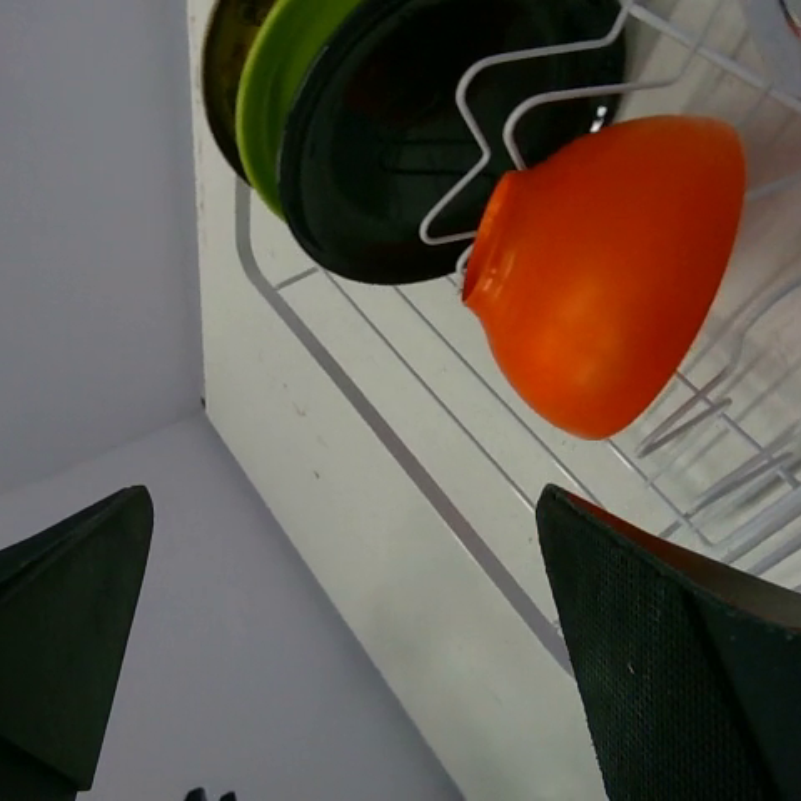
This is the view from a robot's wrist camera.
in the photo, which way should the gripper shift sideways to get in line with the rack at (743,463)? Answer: Right.
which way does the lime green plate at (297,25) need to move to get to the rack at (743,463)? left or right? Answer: Right.
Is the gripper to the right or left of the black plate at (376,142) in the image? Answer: Left.
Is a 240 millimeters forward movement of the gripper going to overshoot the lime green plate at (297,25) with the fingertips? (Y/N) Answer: Y.
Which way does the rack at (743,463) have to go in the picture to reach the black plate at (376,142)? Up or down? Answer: Up.
